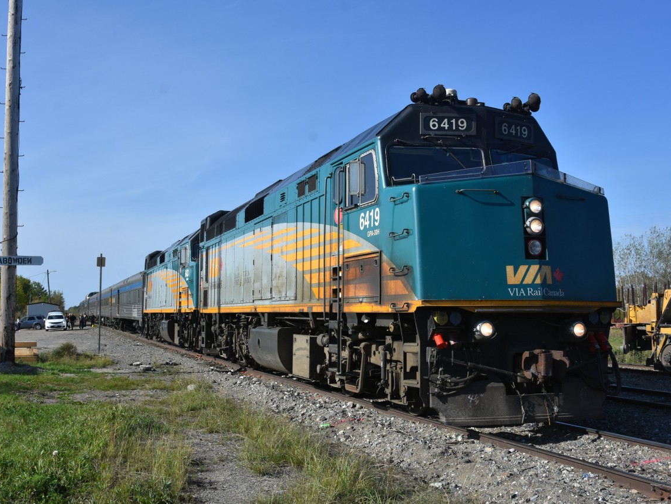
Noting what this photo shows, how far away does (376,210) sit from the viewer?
7.98 meters

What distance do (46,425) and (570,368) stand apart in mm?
6368

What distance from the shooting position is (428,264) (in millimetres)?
6964

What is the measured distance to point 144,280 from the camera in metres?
32.3

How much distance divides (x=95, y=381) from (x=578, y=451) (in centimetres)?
984

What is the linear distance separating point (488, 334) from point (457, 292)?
59 cm

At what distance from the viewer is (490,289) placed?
23.0ft

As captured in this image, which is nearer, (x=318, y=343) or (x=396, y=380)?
(x=396, y=380)

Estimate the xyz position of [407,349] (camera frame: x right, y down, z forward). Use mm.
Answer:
(876, 1186, 7296)

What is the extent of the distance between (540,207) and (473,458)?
302cm

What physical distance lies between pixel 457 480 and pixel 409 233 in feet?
9.34

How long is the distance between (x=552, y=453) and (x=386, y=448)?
1818 millimetres

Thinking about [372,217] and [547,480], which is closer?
[547,480]

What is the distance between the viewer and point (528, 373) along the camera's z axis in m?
6.96

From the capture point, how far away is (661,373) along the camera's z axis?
572 inches

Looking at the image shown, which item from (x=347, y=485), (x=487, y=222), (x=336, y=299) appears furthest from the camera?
(x=336, y=299)

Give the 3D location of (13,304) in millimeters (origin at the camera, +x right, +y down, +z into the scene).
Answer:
(-7958, 1299, 14630)

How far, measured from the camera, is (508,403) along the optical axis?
23.0ft

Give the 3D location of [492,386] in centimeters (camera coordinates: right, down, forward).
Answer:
(183, 156, 701)

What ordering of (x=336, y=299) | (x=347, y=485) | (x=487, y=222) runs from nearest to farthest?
(x=347, y=485) → (x=487, y=222) → (x=336, y=299)

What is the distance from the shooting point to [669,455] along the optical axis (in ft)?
20.9

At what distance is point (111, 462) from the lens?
565cm

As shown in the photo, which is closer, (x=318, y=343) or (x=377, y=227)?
(x=377, y=227)
